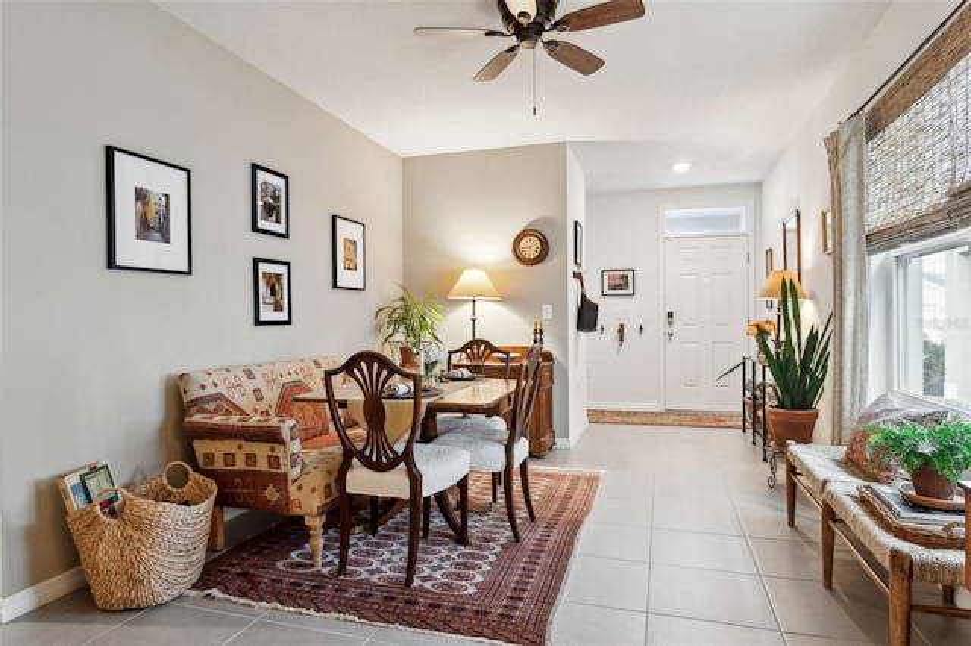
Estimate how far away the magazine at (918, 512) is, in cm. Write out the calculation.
Opposite edges: (861, 490), (962, 525)
True size ≈ 33.2 cm
Apparent size = √((962 - 861)² + (525 - 490)²) = 107 px
Focal length ≈ 580 px
Distance from the camera = focal length · true size / apparent size = 580 · 33.2 / 107 = 180.0 cm
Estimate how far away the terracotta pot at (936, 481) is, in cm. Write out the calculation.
Opposite edges: (911, 481), (956, 481)
True size ≈ 14.2 cm
Apparent size = 956 - 911 = 45 px
Distance from the camera = focal length · true size / apparent size = 580 · 14.2 / 45 = 183.0 cm
